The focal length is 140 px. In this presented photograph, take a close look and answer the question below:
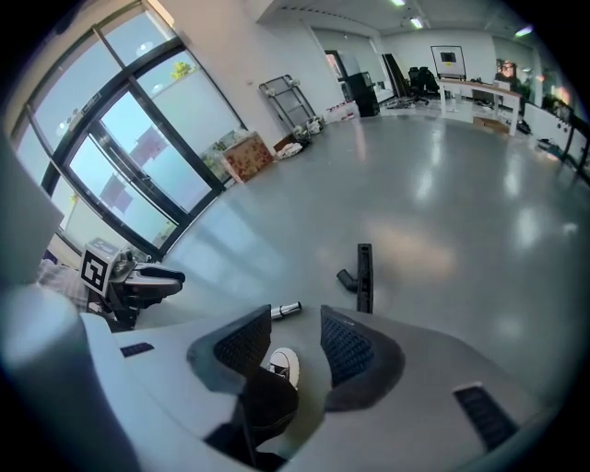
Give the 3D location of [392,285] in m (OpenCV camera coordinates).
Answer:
(0.303, 0.146, 0.369)

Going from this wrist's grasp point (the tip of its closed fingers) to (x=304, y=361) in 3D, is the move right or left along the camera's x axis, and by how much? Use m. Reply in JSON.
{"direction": "right", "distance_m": 0.038}

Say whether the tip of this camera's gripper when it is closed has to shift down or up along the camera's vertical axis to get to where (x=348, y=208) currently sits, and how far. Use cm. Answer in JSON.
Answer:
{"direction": "up", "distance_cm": 19.9}

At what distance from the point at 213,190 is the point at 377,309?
2.512 m

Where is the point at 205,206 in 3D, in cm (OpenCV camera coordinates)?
(-147.9, -53.7, 204.3)

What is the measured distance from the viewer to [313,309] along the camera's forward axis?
0.443 metres

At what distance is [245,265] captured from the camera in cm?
75.3

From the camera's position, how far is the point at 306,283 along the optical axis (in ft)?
1.696

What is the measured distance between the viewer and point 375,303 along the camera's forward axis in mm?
363

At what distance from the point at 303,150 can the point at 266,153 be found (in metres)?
0.620

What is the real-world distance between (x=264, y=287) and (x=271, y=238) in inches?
11.42

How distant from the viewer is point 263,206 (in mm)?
1099

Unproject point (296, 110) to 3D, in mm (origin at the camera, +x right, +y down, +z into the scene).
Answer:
(28, -2135, 1832)

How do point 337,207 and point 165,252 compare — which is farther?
point 165,252

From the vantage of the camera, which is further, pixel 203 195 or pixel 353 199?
pixel 203 195

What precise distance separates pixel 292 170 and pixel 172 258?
194.5 centimetres

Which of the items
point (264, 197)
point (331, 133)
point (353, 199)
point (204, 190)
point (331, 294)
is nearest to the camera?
point (331, 294)

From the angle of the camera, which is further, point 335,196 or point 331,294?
point 335,196

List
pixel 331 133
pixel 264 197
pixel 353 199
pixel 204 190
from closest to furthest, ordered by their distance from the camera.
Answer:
pixel 353 199 < pixel 264 197 < pixel 331 133 < pixel 204 190

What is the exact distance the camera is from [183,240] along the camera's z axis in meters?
1.744

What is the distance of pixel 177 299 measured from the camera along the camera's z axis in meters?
0.900

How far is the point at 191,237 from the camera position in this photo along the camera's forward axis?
5.330ft

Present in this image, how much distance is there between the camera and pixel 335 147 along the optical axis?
1231 mm

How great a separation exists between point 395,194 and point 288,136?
2.238m

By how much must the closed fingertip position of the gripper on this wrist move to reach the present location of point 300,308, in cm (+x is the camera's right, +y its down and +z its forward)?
(2.5, 18.8, 34.3)

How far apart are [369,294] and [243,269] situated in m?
0.621

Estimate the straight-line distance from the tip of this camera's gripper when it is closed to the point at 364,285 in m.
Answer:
0.361
